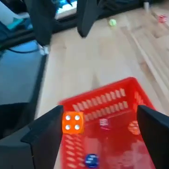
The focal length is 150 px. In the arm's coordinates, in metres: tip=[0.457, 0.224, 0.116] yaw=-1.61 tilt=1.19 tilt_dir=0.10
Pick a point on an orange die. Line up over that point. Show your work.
Orange die: pixel (72, 123)
Where the gripper would land: (128, 165)
Offset right in the picture ≈ -0.022 m
Offset up in the picture ≈ -0.008 m (as if seen from straight overhead; perspective puts the point's pixel above the landing spot)
Picture right, in the arm's axes = (cos(yaw), sin(yaw)) = (cos(-1.61), sin(-1.61)) = (-0.039, -0.999)
Picture up, in the arm's axes = (-sin(yaw), cos(yaw)) = (0.999, -0.039)
Move = offset right × picture right + offset up × picture up = -0.022 × (-0.039, -0.999) + (-0.008) × (0.999, -0.039) = (-0.007, 0.022) m
New position = tip + move = (0.457, 0.224) + (-0.007, 0.022) = (0.450, 0.246) m
Distance to move = √((-0.007)² + 0.022²) = 0.023 m
Lined up already (within 0.02 m)? 0.023 ≥ 0.02, so no
